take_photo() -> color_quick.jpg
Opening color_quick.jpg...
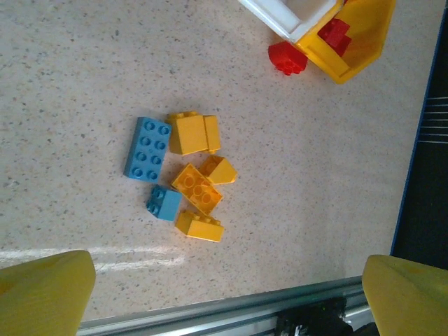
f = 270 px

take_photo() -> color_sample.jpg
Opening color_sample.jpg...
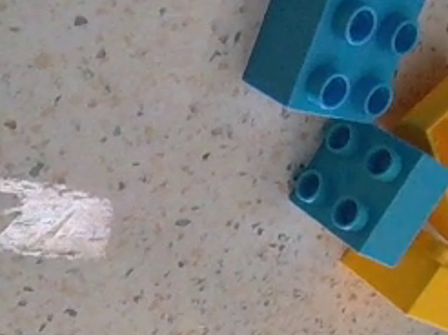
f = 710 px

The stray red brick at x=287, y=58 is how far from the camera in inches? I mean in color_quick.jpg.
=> 13.9
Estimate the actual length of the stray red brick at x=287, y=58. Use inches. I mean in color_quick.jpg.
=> 2.2
